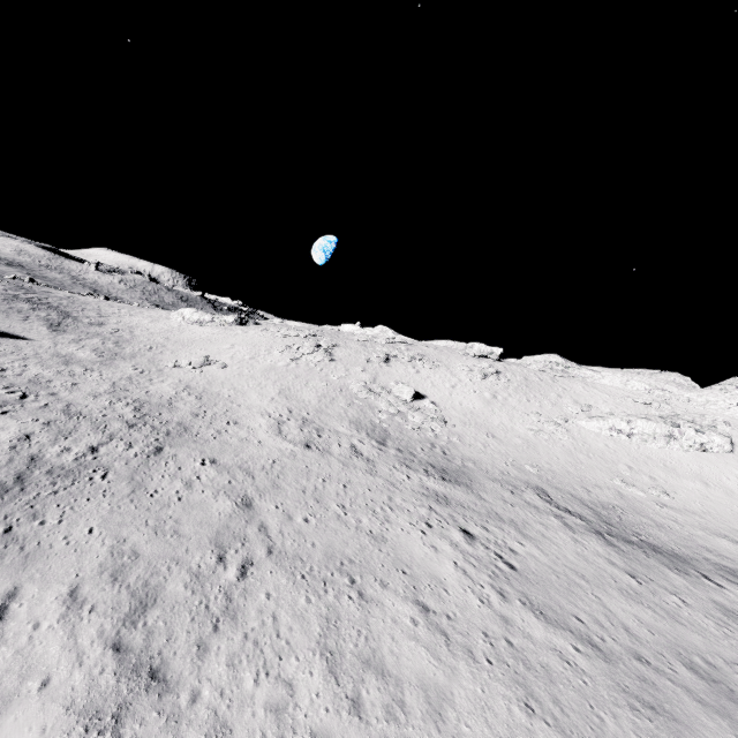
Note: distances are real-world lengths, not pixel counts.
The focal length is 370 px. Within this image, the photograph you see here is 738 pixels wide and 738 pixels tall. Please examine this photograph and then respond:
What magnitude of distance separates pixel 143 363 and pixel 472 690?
37.1 m

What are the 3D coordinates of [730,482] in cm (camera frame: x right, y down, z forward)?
(2879, 905, 2939)

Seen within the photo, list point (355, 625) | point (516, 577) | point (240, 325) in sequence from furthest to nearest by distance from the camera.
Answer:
point (240, 325), point (516, 577), point (355, 625)

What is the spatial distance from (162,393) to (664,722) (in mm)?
31708

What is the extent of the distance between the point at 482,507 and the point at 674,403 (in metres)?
37.8

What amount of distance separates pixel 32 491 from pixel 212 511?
656cm

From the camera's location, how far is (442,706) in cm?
927

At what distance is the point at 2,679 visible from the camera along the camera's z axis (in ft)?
26.8

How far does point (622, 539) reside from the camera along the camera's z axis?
2048 centimetres

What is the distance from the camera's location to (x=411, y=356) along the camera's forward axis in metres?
46.3

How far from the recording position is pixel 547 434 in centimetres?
3466

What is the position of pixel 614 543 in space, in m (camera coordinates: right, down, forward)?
(13.08, 9.33, 19.70)

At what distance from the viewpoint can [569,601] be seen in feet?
45.5

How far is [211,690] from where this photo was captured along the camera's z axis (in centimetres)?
882

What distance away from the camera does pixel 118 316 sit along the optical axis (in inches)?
2130

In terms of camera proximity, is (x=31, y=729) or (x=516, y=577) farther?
(x=516, y=577)

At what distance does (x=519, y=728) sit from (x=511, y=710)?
0.39m

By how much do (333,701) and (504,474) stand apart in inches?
822

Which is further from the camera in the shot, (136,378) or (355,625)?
(136,378)

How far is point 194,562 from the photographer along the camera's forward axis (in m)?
12.4

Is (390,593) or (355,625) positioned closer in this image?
(355,625)

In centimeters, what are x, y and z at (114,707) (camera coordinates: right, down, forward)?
(-558, 743, 810)

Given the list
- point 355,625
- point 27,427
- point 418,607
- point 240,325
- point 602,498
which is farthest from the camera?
point 240,325
